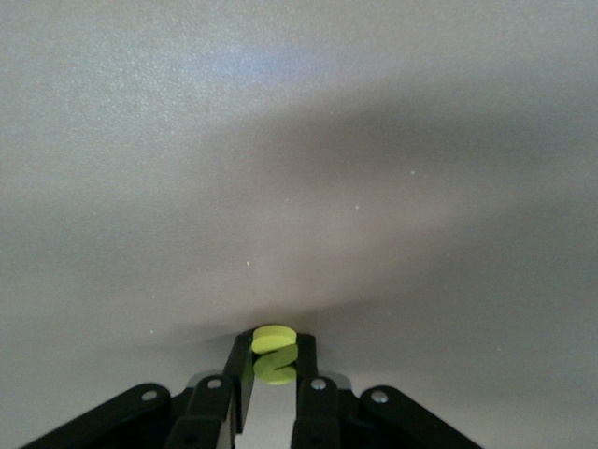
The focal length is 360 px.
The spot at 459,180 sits 134 mm from the camera.
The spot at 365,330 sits 155 mm from the camera.
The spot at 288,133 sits 132 mm from the camera.
